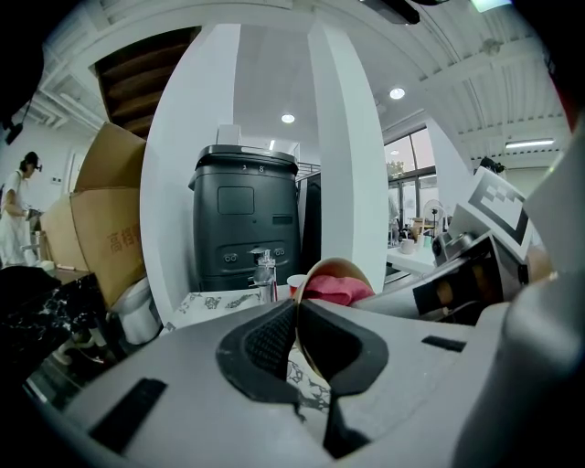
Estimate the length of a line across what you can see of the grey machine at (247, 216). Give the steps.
True size ≈ 50.4 cm
Opposite edges: (194, 218), (297, 216)
Apparent size = √((297 - 194)² + (218 - 216)²) = 103 px
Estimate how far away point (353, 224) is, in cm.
47.6
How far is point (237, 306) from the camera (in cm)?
34.2
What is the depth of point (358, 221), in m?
0.479
